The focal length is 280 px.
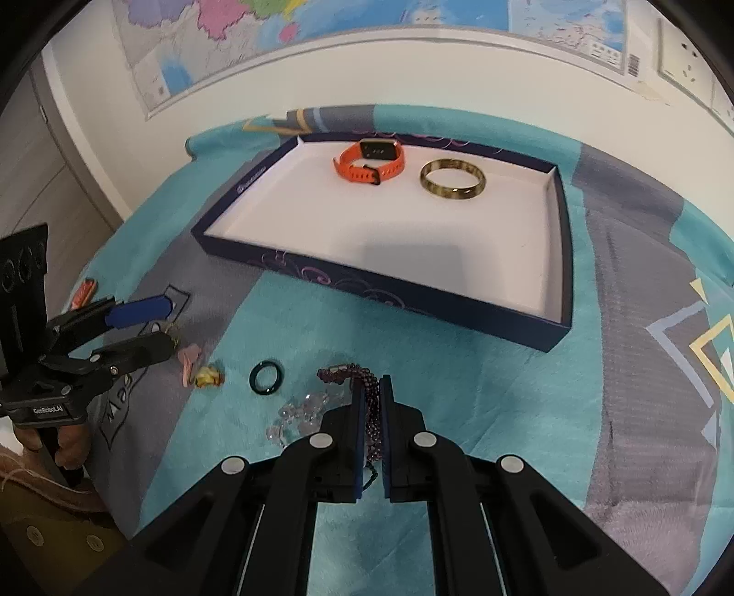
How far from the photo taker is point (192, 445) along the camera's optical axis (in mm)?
142

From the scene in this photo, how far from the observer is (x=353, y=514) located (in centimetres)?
11.5

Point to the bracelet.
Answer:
[367,413]

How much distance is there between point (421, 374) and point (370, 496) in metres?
0.071

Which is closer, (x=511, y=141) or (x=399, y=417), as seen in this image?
(x=399, y=417)

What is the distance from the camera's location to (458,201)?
0.218 meters

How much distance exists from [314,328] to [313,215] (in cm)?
11.3

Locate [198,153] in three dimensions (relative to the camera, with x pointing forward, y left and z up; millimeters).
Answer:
(431, 352, 338)

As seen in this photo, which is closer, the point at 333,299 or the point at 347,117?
the point at 333,299

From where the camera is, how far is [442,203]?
0.714 ft

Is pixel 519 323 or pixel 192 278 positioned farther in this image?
pixel 192 278

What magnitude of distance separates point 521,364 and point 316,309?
13.3 cm

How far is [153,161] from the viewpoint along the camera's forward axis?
1.822 feet

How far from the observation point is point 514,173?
22.2 cm

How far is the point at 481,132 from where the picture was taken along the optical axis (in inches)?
9.89

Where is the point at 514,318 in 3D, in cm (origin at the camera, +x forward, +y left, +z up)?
(13.1, -7.5, -0.1)

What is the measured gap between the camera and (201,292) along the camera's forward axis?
21.0cm

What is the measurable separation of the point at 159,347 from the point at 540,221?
28.9 cm
